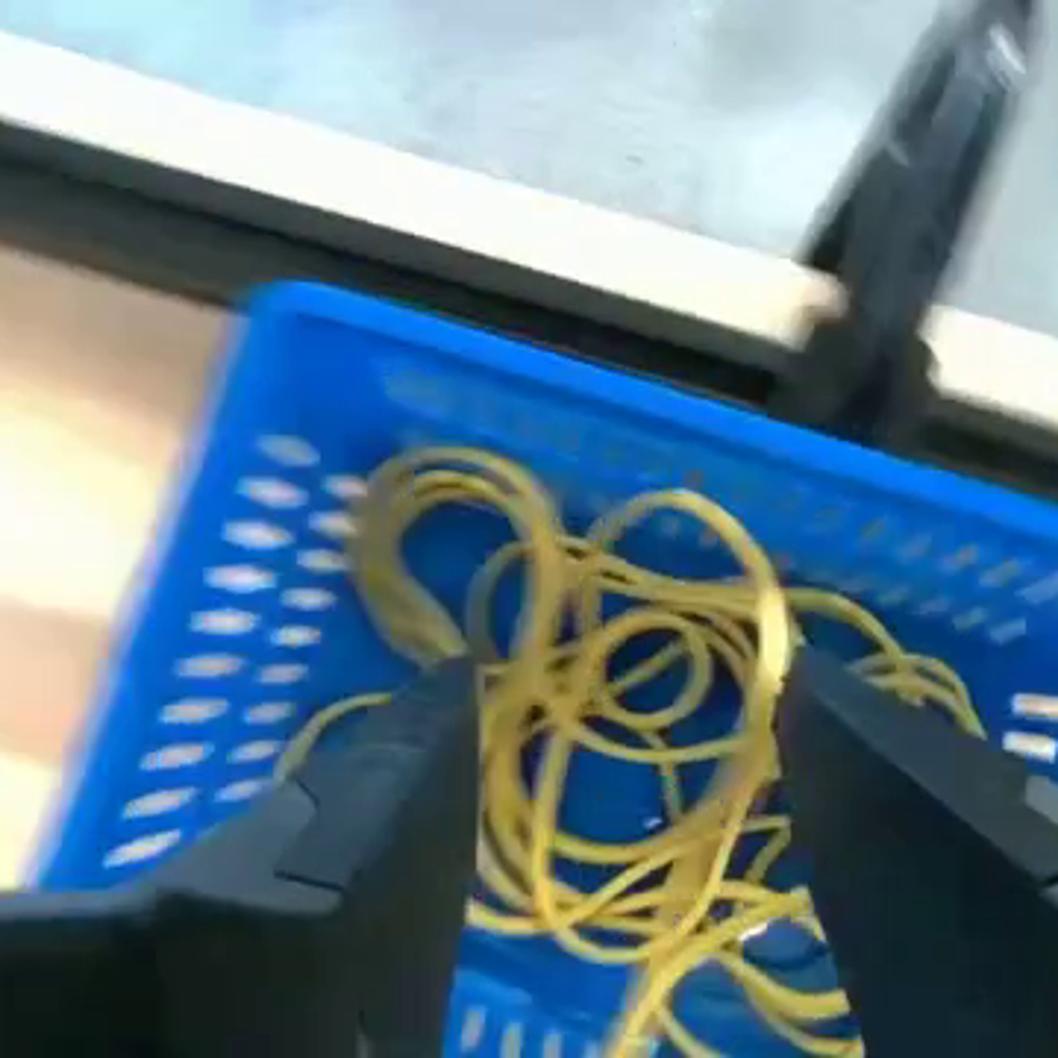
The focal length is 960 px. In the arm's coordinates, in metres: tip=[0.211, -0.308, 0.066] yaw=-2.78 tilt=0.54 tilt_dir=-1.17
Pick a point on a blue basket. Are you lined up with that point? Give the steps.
Blue basket: at (709, 733)
Going straight down, the gripper lands at: (618, 697)
Gap right in the picture ~ 0.016 m
Gap up in the picture ~ -0.006 m
Picture right, in the arm's axes = (cos(yaw), sin(yaw)) = (cos(-2.78), sin(-2.78)) = (-0.935, -0.354)
Picture up, in the arm's axes = (-sin(yaw), cos(yaw)) = (0.354, -0.935)
Move = gap right * picture right + gap up * picture up = 0.016 * (-0.935, -0.354) + (-0.006) * (0.354, -0.935) = (-0.017, 0.000) m
New position = tip + move = (0.211, -0.308) + (-0.017, 0.000) = (0.194, -0.308) m
Length of the move = sqrt((-0.017)**2 + 0.000**2) = 0.017 m
Lined up (within 0.02 m)? 0.017 < 0.02, so yes
